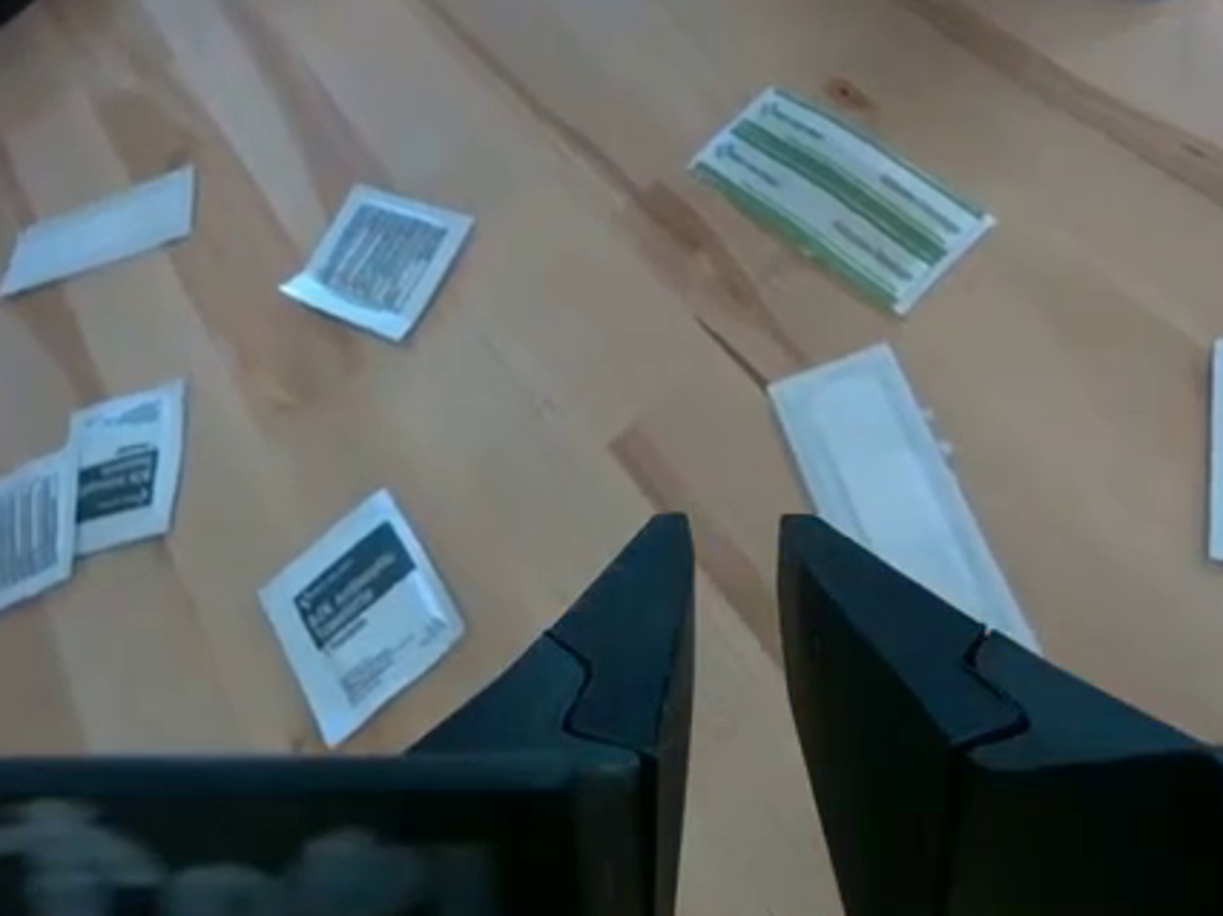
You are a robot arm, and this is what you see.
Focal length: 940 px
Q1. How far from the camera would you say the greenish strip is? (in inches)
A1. 10.8in

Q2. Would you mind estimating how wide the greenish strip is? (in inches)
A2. 1.6in

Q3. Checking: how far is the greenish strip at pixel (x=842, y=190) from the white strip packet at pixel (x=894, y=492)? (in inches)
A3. 3.7in

